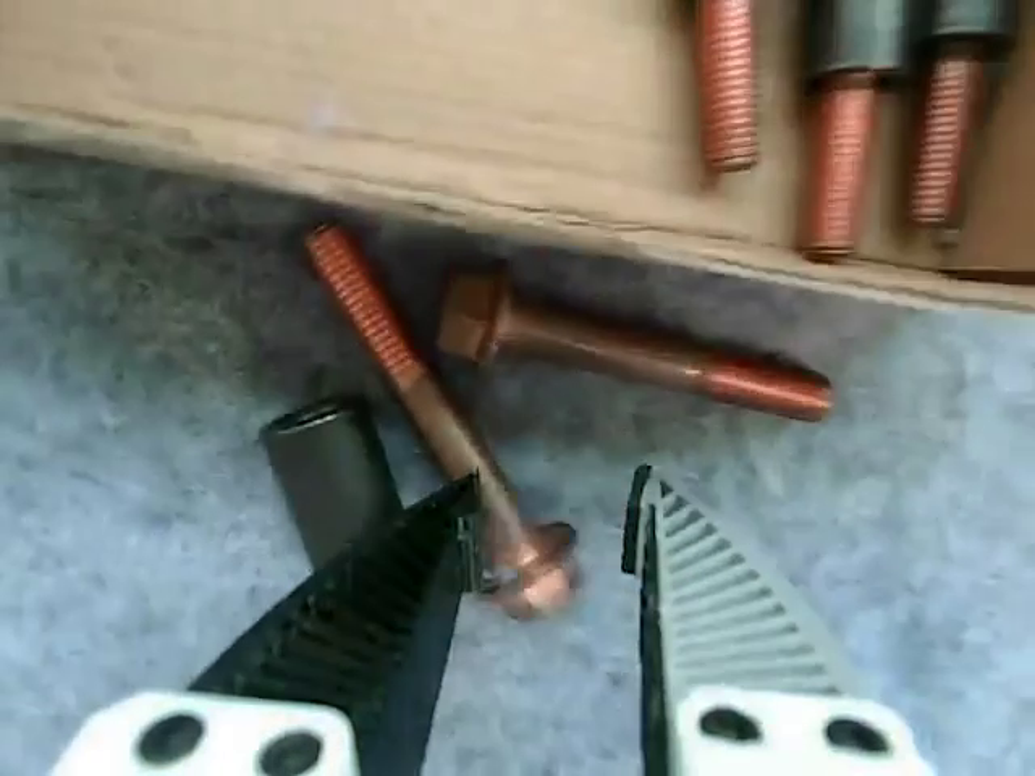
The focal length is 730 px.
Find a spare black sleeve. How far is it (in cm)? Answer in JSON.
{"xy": [330, 469], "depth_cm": 11.2}
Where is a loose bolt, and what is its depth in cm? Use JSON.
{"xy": [426, 388], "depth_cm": 11.8}
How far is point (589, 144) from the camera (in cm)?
12.4
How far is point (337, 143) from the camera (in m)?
0.12
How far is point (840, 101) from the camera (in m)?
0.12
